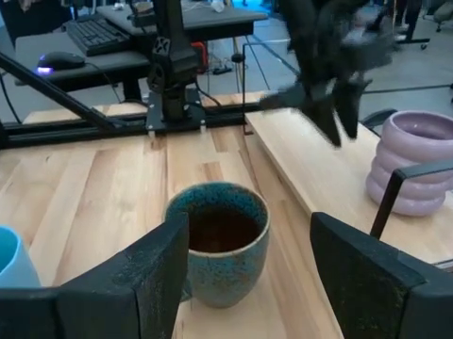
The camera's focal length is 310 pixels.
Which direction, left or right in the image, do you nudge the speckled dark mug near (223, 274) to move it nearer the lilac mug near (408, 141)?
Answer: right
In photo terms, if a rope tied to the lilac mug near (408, 141) is pulled leftwards, does the lilac mug near (408, 141) move away from the centre or toward the centre?
Answer: toward the centre
If the picture were flipped upside down, would the lilac mug near (408, 141) be above the speckled dark mug near (223, 274)?
Answer: no
